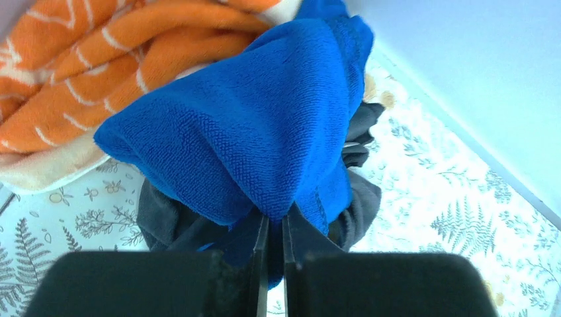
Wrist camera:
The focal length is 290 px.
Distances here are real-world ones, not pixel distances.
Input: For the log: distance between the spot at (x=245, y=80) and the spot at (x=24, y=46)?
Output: Approximately 18.4 centimeters.
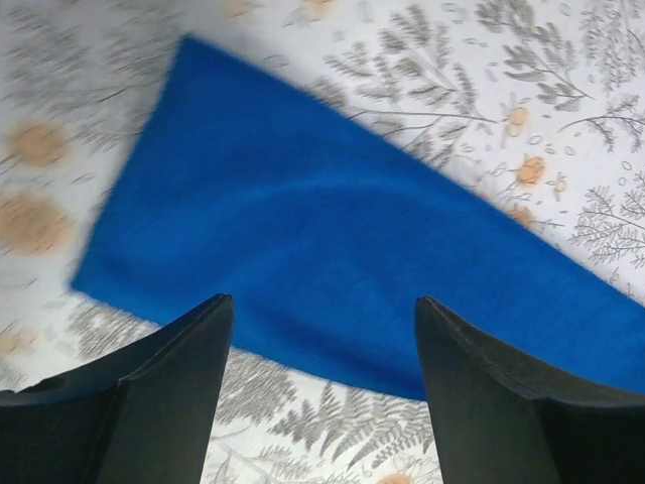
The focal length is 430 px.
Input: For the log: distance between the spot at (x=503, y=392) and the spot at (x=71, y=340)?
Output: Approximately 23.0 centimeters.
